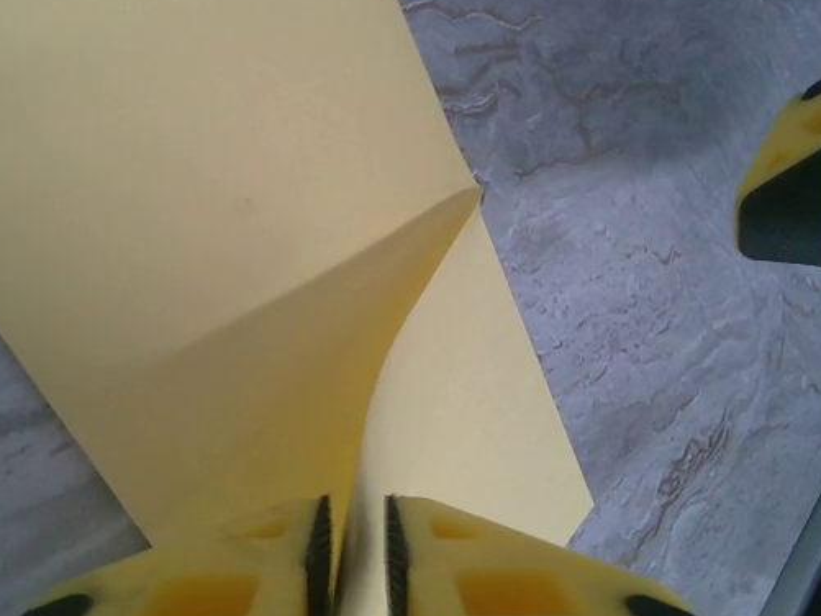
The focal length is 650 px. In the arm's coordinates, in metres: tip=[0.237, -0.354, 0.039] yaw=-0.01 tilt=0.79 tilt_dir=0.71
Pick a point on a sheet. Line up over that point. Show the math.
Sheet: at (145, 143)
Spot straight below the gripper: (273, 495)
Error right in the image ≈ -0.025 m
Error up in the image ≈ 0.058 m
Image right, in the arm's axes = (cos(yaw), sin(yaw)) = (cos(-0.01), sin(-0.01)) = (1.000, -0.010)
Image up, in the arm's axes = (-sin(yaw), cos(yaw)) = (0.010, 1.000)
Move = error right × image right + error up × image up = -0.025 × (1.000, -0.010) + 0.058 × (0.010, 1.000) = (-0.024, 0.058) m
Target = tip + move = (0.237, -0.354) + (-0.024, 0.058) = (0.213, -0.296) m
Distance to move = √((-0.024)² + 0.058²) = 0.063 m
Already lined up (within 0.02 m)? 0.063 ≥ 0.02, so no
